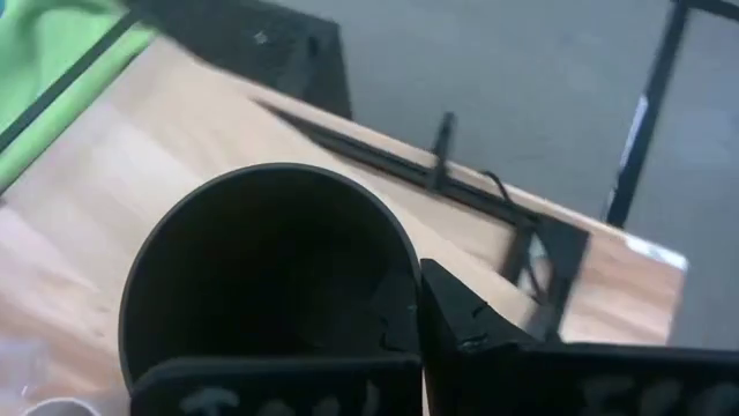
Quick check: how far is the surface at <701, 161> from the surface at <483, 89>?
Options: 0.81 metres | 0.48 metres | 0.28 metres
0.81 metres
how far past the surface at <180, 163> is the surface at <701, 161>, depth-wise
Options: 1.01 metres | 1.88 metres | 0.54 metres
1.01 metres
Quick one: depth of the surface at <296, 294>?
Options: 0.17 metres | 0.09 metres
0.17 metres
